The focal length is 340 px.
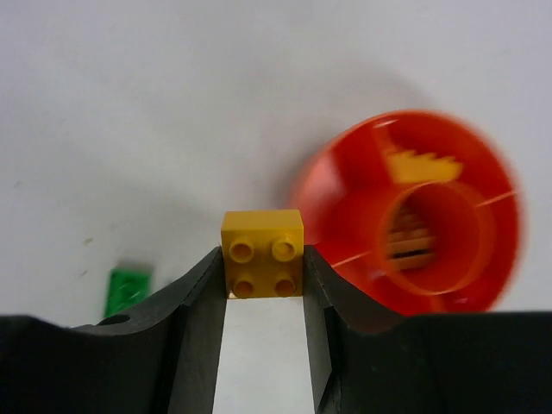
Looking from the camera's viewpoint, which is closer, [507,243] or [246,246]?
[246,246]

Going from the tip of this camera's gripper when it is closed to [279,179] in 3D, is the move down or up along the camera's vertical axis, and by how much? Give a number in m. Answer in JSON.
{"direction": "up", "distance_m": 0.044}

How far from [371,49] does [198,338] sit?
286 mm

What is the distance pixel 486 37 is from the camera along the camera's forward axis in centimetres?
30.3

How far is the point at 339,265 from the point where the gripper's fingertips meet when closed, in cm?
7.3

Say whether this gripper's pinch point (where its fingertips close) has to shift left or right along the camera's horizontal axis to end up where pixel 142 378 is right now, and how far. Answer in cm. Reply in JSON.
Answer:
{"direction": "left", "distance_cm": 1.8}

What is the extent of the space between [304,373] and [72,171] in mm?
262

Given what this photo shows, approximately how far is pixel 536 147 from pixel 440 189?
0.20 m

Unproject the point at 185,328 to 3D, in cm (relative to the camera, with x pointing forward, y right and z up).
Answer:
(7.6, -2.1, -2.7)

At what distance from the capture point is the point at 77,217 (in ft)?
0.91

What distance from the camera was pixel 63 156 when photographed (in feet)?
0.89

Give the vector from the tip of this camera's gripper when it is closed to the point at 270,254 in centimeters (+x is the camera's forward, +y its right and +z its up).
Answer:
(-2.1, 0.2, 0.3)

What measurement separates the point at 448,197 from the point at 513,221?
2.35 inches

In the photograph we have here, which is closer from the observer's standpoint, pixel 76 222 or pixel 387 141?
pixel 387 141

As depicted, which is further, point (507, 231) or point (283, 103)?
point (283, 103)

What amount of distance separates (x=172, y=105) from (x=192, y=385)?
243 millimetres

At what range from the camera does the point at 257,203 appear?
0.954ft

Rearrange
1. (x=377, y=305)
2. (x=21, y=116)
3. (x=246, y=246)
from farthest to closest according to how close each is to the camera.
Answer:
(x=21, y=116), (x=246, y=246), (x=377, y=305)

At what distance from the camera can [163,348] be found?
63 millimetres

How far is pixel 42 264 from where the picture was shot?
0.28 m

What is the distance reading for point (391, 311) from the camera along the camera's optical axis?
0.254 ft

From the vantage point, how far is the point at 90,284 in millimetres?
281

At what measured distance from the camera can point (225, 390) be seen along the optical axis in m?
0.30

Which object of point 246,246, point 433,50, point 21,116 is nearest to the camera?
point 246,246

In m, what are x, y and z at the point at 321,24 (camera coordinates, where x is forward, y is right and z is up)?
(0.287, 0.037, 0.157)

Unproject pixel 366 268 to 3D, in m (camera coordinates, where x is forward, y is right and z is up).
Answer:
(0.211, 0.055, -0.037)

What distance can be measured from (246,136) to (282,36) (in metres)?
0.09
